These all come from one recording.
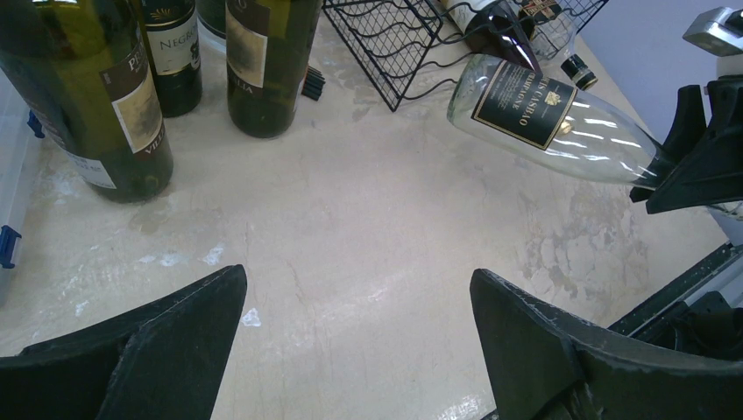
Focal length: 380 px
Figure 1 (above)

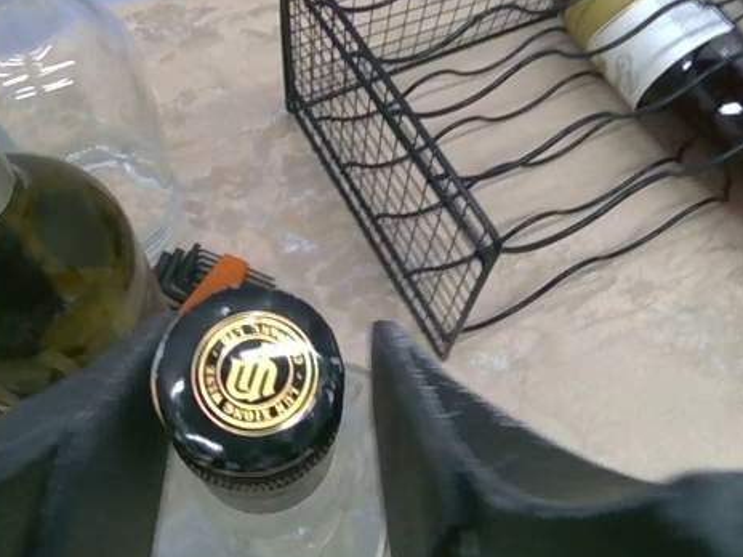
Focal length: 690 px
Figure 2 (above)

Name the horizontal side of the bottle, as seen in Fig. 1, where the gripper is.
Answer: Right.
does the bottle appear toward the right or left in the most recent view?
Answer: Right.
